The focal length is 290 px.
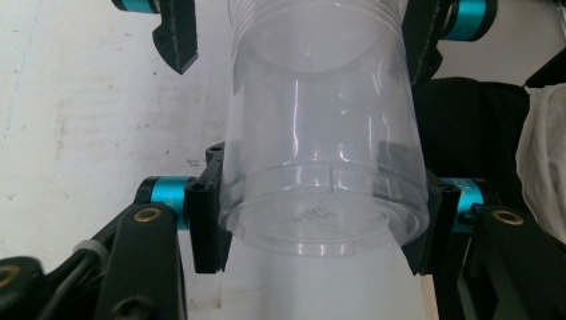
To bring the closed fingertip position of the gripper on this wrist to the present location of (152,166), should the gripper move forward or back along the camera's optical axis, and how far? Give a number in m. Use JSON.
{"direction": "forward", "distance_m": 0.101}

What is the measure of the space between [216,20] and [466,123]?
11.95 inches

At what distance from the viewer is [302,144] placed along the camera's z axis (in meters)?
0.075

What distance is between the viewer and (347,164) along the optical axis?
0.239 ft

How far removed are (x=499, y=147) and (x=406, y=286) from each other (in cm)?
23.9

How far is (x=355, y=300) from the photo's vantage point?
200mm

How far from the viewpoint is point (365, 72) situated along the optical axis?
0.275 feet

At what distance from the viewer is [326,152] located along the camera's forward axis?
0.242 ft

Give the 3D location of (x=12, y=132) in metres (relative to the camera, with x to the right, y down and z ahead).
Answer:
(-0.201, -0.020, 0.213)

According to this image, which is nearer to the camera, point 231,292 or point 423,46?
point 423,46

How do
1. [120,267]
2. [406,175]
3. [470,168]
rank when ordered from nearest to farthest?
[120,267], [406,175], [470,168]

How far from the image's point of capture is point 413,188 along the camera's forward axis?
0.076 m

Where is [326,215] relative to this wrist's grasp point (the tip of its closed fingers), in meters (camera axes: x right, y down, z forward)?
(0.002, 0.008, -0.032)

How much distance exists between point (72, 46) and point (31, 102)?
0.183 ft

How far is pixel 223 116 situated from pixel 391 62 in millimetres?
163

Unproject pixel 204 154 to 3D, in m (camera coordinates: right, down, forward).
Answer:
(-0.059, -0.005, 0.220)

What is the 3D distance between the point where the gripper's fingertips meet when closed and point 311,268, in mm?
114

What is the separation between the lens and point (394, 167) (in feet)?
0.248

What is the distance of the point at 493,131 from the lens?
1.132 ft

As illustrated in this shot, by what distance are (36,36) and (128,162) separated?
5.41 inches

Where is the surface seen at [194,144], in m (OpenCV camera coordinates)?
(-0.068, -0.012, 0.221)

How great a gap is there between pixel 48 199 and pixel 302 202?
21.3 centimetres

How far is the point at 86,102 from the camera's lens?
22.4 cm

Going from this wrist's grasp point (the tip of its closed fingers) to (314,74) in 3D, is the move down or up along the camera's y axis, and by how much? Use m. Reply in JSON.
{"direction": "up", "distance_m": 0.032}

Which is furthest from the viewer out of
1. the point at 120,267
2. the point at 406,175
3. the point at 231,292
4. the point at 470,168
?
the point at 470,168

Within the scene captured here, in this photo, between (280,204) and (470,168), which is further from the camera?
(470,168)

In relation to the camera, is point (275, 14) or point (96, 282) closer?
point (96, 282)
